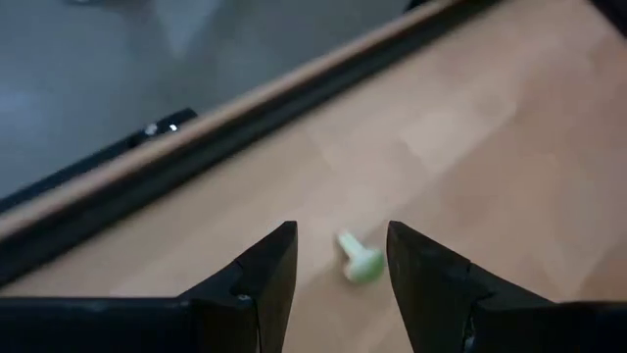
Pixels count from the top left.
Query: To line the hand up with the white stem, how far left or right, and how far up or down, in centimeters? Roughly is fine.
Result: 1 right, 6 down
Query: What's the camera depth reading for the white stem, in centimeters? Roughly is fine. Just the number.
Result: 21
